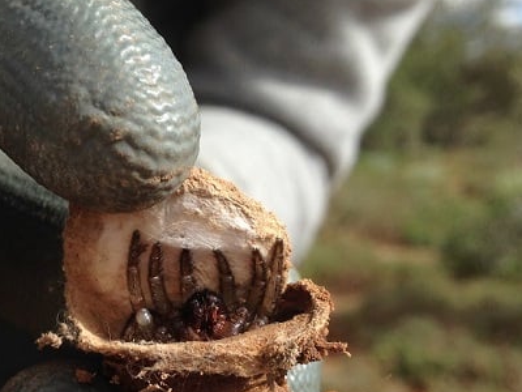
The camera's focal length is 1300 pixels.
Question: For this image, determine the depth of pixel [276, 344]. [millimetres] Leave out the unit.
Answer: 191

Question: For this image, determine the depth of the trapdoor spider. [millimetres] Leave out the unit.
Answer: 208

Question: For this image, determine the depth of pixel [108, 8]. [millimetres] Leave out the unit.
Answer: 188

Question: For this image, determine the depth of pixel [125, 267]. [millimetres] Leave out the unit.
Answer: 206

